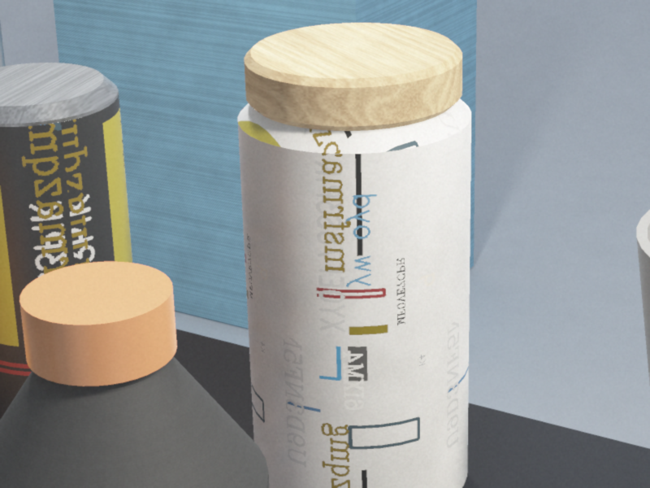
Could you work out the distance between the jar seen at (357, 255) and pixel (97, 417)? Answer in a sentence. The estimated distance from pixel (97, 417) to the jar seen at (357, 255) is 149mm.
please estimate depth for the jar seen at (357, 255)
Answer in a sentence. The camera is separated from the jar seen at (357, 255) by 431mm.
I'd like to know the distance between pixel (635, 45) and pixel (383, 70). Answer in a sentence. Pixel (635, 45) and pixel (383, 70) sit about 3063mm from each other.
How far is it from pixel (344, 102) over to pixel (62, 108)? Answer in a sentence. In the real scene, pixel (344, 102) and pixel (62, 108) are separated by 86mm, point to point.
